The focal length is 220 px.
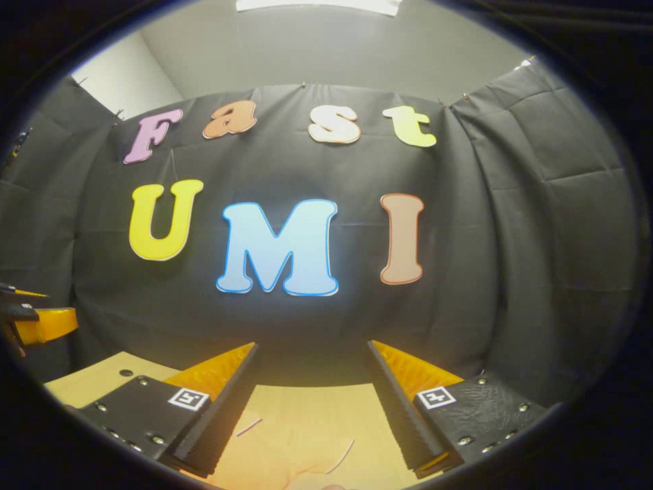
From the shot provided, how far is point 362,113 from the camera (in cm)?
87.2

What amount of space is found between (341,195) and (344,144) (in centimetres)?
28.2

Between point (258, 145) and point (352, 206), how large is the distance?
465mm

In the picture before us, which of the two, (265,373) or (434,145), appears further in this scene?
(434,145)

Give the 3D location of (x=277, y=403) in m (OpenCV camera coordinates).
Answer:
(-0.129, 0.506, 0.452)

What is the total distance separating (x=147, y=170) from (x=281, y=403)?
1.077m

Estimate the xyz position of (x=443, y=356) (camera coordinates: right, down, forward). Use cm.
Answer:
(40.6, 42.4, 57.9)

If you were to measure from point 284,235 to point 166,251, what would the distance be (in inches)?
15.84

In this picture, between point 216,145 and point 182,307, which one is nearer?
point 182,307

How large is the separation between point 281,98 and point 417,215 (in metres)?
0.900

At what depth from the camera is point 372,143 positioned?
0.783m

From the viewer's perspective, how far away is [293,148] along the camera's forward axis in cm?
73.7

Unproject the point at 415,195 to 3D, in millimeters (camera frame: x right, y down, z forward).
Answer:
(308, -193, 694)

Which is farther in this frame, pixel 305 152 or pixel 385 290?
pixel 305 152

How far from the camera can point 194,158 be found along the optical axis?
0.691m

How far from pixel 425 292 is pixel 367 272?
0.200 m

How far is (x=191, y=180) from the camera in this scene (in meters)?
0.654

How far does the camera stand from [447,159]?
0.772 meters

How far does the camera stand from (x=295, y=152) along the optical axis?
0.731 meters

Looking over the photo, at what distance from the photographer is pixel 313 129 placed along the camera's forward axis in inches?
30.81

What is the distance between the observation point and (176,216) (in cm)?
60.1
